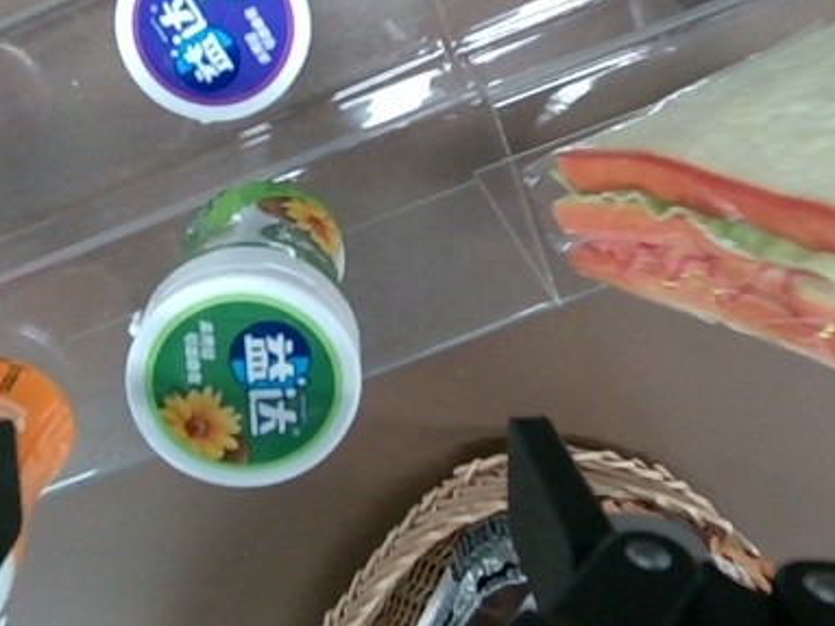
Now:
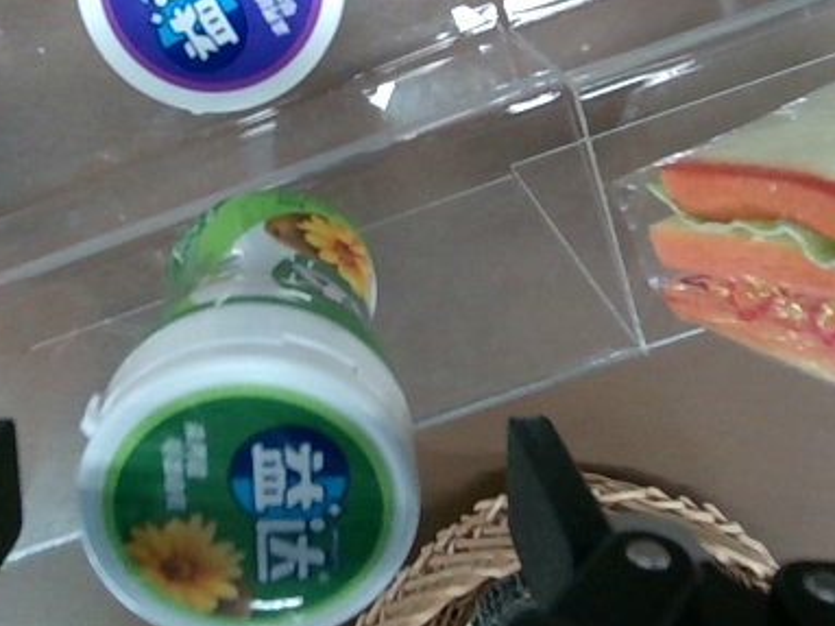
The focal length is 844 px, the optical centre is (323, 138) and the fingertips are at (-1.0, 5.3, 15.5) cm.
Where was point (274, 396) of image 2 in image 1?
[259, 301]
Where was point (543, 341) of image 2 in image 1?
[479, 298]
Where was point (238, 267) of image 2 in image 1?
[237, 228]
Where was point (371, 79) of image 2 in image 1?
[346, 97]
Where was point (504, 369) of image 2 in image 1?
[449, 321]
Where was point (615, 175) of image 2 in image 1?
[525, 163]
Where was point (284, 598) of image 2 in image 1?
[270, 448]
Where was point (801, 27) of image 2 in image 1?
[675, 46]
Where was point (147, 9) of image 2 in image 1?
[167, 47]
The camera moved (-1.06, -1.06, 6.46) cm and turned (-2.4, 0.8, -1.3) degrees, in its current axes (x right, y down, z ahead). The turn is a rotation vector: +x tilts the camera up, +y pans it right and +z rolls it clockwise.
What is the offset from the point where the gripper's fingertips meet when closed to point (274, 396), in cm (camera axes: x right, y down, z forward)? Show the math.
Same point in image 1: (259, 301)
Lens distortion: small
Corrected for the turn = (259, 301) rotated by (2.4, -0.8, 1.3) degrees = (244, 263)
Disparity in y = 263 − 396 = -133 px
Pixels from centre = 263 − 138 = 125 px
Depth = (focal length × move down − pixels from centre × move ahead) / disparity = (844 × (-1.06) − 125 × 6.46) / (-133) = (-894.64 − 807.5) / (-133) = -1702.14 / (-133) = 12.8 cm
Right of the camera = (x − centre x) × depth / focal length = (274 − 323) × 12.8 / 844 = -0.7 cm
Down from the camera = (y − centre y) × depth / focal length = (396 − 138) × 12.8 / 844 = 3.9 cm
Offset = (right, down, depth) − fingertips = (-0.7, 3.9, 12.8) − (-1.0, 5.3, 15.5) = (0.3, -1.4, -2.7) cm
Would closing now pinch that exact spot? maybe
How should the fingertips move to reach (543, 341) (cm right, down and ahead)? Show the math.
Same point in image 1: (479, 298)
Lens distortion: small
Corrected for the turn = (479, 298) rotated by (2.4, -0.8, 1.3) degrees = (463, 265)
Disparity in x = 463 − 543 = -80 px
Pixels from centre = 463 − 323 = 140 px
Depth = (focal length × move right − pixels from centre × move ahead) / disparity = (844 × (-1.06) − 140 × 6.46) / (-80) = (-894.64 − 904.4) / (-80) = -1799.04 / (-80) = 22.5 cm
Right of the camera = (x − centre x) × depth / focal length = (543 − 323) × 22.5 / 844 = 5.9 cm
Down from the camera = (y − centre y) × depth / focal length = (341 − 138) × 22.5 / 844 = 5.4 cm
Offset = (right, down, depth) − fingertips = (5.9, 5.4, 22.5) − (-1.0, 5.3, 15.5) = (6.9, 0.1, 7.0) cm
Would closing now pinch that exact spot? no
